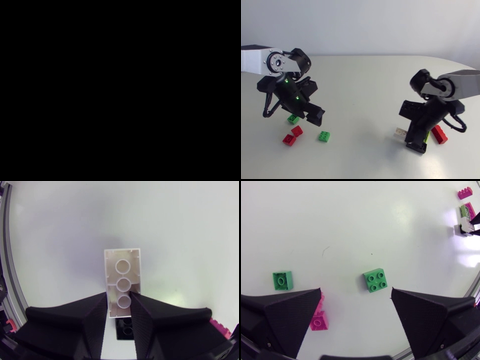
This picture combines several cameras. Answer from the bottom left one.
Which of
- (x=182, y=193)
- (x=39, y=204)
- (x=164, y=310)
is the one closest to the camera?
(x=164, y=310)

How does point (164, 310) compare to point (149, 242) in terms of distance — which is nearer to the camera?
point (164, 310)

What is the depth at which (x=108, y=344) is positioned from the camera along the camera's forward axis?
0.16 m

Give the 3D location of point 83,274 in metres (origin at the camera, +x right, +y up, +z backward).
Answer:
(-0.052, -0.006, -0.159)

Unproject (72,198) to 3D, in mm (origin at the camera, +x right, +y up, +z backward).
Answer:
(-83, 125, -156)

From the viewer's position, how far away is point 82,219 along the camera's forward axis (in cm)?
15.6

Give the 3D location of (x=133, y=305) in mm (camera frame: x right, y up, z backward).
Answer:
(14, -35, -109)

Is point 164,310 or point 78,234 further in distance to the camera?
point 78,234

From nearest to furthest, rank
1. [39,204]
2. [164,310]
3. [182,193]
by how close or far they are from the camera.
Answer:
[164,310], [182,193], [39,204]

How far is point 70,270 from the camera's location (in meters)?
0.16

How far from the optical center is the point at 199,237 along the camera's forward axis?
0.14m

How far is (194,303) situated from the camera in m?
0.14

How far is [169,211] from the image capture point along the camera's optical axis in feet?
0.46

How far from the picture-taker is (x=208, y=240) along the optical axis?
136 millimetres

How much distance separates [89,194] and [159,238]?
0.13m

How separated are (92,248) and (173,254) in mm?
114

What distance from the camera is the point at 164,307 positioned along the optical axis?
0.07 metres

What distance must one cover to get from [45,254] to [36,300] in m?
0.10

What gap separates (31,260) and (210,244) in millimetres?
319

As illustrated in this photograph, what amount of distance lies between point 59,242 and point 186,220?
205 millimetres

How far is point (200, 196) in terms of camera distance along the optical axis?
0.13 meters

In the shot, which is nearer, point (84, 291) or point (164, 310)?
point (164, 310)

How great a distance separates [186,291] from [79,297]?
0.525 ft
